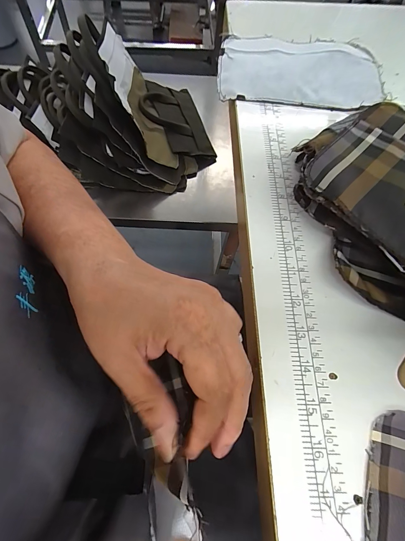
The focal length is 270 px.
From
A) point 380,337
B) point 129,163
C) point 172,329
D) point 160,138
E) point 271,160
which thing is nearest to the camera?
point 172,329

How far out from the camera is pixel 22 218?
0.670 feet

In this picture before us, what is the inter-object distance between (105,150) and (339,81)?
0.39 metres

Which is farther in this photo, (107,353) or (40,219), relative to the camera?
(40,219)

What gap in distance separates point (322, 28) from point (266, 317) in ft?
1.85

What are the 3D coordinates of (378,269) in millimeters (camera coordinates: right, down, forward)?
(142, 0, 231)

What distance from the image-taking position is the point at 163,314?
0.450ft

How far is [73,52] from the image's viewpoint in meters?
0.49

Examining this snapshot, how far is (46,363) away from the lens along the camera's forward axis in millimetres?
163

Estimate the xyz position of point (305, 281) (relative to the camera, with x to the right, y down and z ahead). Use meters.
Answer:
(0.083, 0.010, 0.226)

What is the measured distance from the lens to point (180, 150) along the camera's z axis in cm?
62.4

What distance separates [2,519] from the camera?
132 mm

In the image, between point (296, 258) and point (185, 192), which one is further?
point (185, 192)

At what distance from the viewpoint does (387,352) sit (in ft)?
0.67

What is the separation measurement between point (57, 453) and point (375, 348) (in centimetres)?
23.0

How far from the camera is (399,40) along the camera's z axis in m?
0.53

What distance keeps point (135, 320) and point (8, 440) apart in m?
0.10

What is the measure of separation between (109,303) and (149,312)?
0.081 feet

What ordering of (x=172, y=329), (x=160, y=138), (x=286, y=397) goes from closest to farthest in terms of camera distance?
(x=172, y=329), (x=286, y=397), (x=160, y=138)

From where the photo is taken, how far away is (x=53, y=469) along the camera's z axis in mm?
157

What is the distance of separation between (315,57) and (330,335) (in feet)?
1.15

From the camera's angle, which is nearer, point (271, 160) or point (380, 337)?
point (380, 337)

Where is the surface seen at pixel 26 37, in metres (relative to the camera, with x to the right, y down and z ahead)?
(-1.105, -1.445, 1.750)
